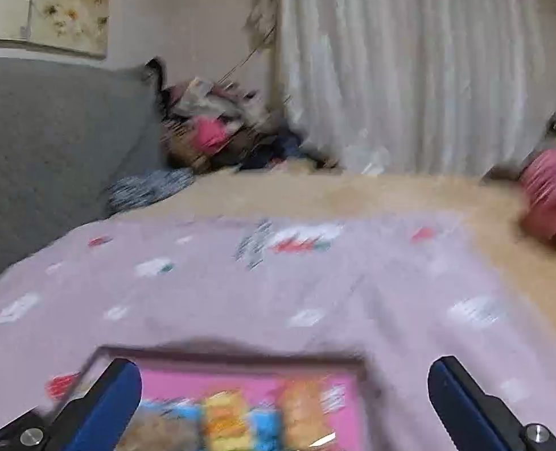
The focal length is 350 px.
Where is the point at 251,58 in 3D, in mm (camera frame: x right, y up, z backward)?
(-203, 1258, -2403)

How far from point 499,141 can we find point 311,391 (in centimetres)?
283.3

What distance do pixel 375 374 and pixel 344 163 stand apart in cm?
206.6

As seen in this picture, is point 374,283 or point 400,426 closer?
point 400,426

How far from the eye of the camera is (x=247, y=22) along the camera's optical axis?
2.338m

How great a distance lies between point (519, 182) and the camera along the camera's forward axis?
4.127 feet

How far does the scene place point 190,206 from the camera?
1088 mm

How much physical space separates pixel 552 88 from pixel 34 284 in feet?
11.511

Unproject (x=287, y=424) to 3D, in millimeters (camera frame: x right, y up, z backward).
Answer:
(7, -166, -260)

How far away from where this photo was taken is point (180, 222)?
85.1 centimetres

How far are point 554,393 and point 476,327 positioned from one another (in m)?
0.146

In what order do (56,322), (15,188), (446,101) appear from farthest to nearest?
(446,101), (15,188), (56,322)

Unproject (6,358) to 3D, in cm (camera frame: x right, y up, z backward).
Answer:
(-37.3, -16.9, -34.4)

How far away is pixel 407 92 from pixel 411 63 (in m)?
0.228

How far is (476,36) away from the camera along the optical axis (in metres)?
2.115

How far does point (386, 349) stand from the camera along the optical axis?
36.5 centimetres

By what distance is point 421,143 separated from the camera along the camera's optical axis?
237.4 centimetres

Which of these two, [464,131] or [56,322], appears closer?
[56,322]

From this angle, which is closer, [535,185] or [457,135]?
[535,185]

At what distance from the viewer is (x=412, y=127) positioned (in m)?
2.348

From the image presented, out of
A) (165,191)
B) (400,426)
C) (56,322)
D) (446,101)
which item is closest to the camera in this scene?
(400,426)

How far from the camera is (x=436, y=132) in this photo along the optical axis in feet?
7.716

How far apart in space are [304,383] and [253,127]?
1.700m
